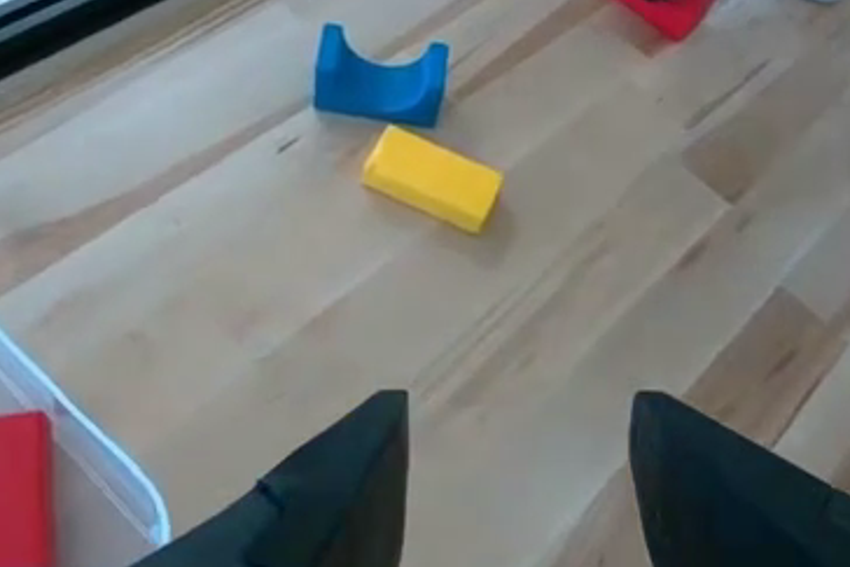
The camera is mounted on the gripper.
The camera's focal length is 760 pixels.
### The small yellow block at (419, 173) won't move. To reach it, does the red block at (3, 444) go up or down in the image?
up

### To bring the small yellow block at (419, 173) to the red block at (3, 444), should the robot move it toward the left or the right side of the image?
left

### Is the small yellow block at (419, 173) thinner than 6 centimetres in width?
yes

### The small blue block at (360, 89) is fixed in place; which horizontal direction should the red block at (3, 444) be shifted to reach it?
right

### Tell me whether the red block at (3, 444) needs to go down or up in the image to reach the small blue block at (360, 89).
up

